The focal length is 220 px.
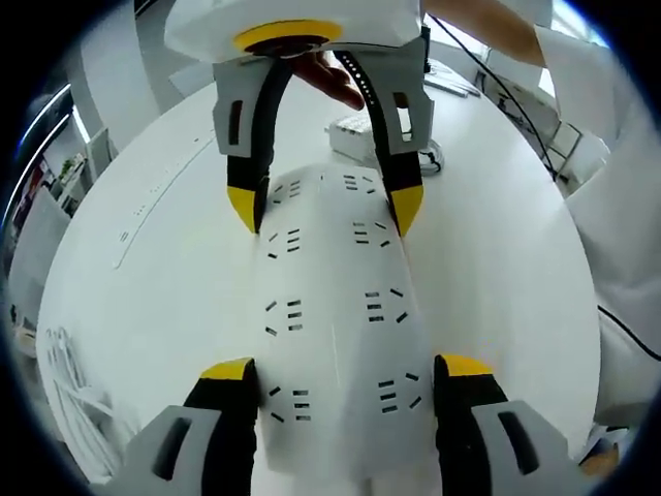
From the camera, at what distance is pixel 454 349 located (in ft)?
0.393

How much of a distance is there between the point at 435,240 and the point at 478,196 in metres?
0.089

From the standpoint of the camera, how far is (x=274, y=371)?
9.3 centimetres

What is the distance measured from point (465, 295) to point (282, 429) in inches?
5.63

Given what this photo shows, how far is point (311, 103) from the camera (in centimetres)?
31.1

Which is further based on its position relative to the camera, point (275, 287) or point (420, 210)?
point (420, 210)

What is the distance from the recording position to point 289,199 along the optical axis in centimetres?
14.4

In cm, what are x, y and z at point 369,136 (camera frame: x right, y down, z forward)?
(2.8, -11.8, 18.7)

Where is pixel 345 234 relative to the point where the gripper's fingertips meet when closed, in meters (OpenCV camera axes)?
(0.006, -0.065, 0.001)

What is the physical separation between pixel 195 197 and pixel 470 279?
0.278m

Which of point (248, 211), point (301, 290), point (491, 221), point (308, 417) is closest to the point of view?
point (308, 417)

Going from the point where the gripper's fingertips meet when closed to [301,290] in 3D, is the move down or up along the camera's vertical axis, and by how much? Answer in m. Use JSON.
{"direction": "up", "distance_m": 0.034}

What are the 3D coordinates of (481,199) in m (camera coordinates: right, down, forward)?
(0.146, -0.061, 0.186)

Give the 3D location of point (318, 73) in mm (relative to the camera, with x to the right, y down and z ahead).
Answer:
(-14, -115, 99)

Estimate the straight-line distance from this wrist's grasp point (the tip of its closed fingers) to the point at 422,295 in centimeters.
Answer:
6.6

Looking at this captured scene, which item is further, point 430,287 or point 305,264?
point 430,287

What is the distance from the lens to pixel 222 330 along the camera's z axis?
0.426 ft

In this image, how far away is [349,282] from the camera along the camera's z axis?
0.111 metres

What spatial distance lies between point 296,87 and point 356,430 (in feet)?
1.885

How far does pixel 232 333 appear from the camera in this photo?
0.423ft

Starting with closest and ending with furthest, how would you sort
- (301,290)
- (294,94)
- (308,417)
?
1. (308,417)
2. (301,290)
3. (294,94)

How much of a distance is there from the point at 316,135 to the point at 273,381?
10.41 inches

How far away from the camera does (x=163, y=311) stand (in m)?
0.135

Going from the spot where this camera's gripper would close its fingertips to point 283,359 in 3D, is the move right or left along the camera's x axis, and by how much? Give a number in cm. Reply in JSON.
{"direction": "left", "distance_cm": 2.5}

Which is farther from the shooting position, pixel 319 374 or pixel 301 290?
pixel 301 290

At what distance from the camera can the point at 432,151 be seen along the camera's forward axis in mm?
214

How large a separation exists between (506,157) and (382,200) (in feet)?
0.889
